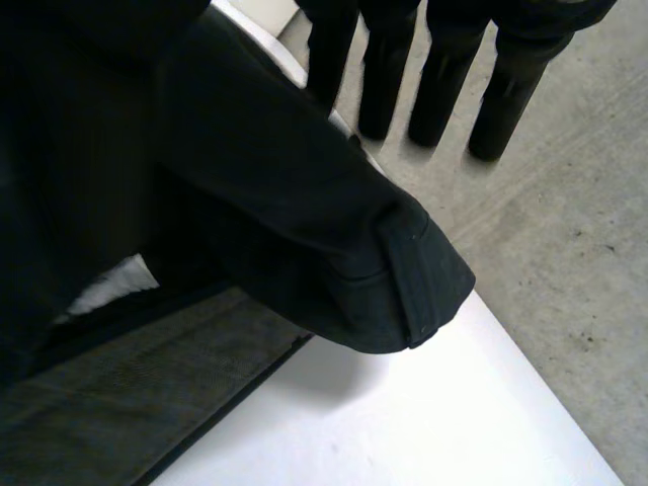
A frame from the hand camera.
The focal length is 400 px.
### I want to know how far the surface at (362, 378) is from the camera. [inches] Round it. Tell me briefly.
9 in or so.

### What depth would a depth sensor at the camera report for the surface at (608, 175), in inches? Round it. Tell me briefly.
Looks like 20 in.

### Which is further into the scene, the surface at (239, 384) or the surface at (643, 348)? Answer in a sentence.
The more distant is the surface at (643, 348).

### Estimate the distance between the camera and the surface at (466, 109). [inches] Round it. Tell me briefly.
24 in, roughly.

